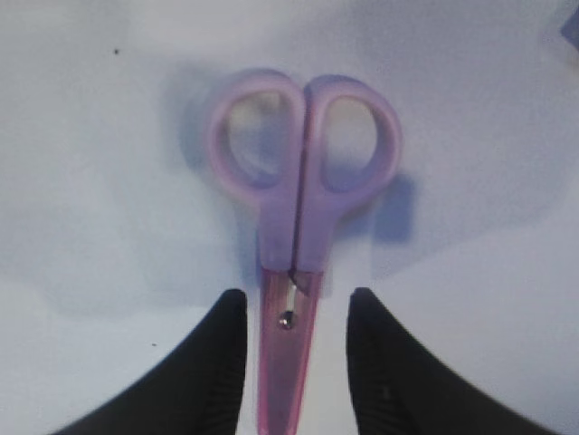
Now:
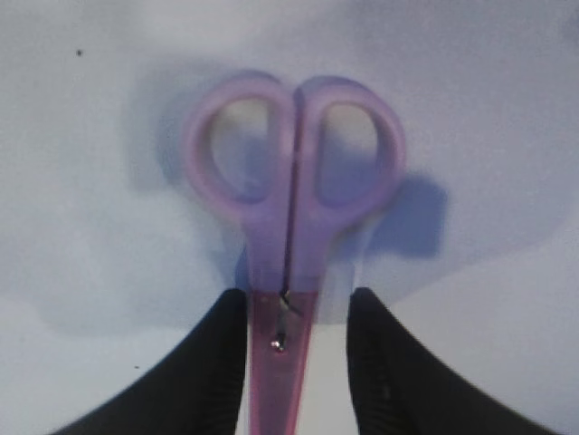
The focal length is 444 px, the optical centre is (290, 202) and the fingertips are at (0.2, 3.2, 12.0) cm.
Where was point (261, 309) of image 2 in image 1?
[270, 287]
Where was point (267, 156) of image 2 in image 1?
[278, 146]
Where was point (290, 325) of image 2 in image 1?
[297, 304]
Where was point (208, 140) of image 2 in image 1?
[227, 131]
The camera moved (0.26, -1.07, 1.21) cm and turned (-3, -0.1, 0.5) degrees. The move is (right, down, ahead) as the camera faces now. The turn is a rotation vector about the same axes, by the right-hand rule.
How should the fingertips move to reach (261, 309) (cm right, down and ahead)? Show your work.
In image 1: (270, 287)
Lens distortion: small
Corrected for the turn = (270, 287) rotated by (3, 0.1, -0.5) degrees = (272, 263)
Shift in y = 263 - 309 = -46 px
Pixels from centre = 263 - 202 = 61 px
Depth = (focal length * move down - pixels from centre * move ahead) / shift = (444 * (-1.07) - 61 * 1.21) / (-46) = (-475.08 - 73.81) / (-46) = -548.89 / (-46) = 11.9 cm
Right of the camera = (x - centre x) * depth / focal length = (261 - 290) * 11.9 / 444 = -0.8 cm
Down from the camera = (y - centre y) * depth / focal length = (309 - 202) * 11.9 / 444 = 2.9 cm
Offset = (right, down, depth) - fingertips = (-0.8, 2.9, 11.9) - (0.2, 3.2, 12.0) = (-1.0, -0.3, -0.1) cm
Between the fingers? yes
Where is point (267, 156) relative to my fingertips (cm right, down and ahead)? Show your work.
In image 1: (278, 146)
Lens distortion: small
Corrected for the turn = (278, 146) rotated by (3, 0.1, -0.5) degrees = (278, 122)
Shift in y = 122 - 156 = -34 px
Pixels from centre = 122 - 202 = -80 px
Depth = (focal length * move down - pixels from centre * move ahead) / shift = (444 * (-1.07) - (-80) * 1.21) / (-34) = (-475.08 - (-96.8)) / (-34) = -378.28 / (-34) = 11.1 cm
Right of the camera = (x - centre x) * depth / focal length = (267 - 290) * 11.1 / 444 = -0.6 cm
Down from the camera = (y - centre y) * depth / focal length = (156 - 202) * 11.1 / 444 = -1.1 cm
Offset = (right, down, depth) - fingertips = (-0.6, -1.1, 11.1) - (0.2, 3.2, 12.0) = (-0.8, -4.3, -0.9) cm
Between the fingers? no
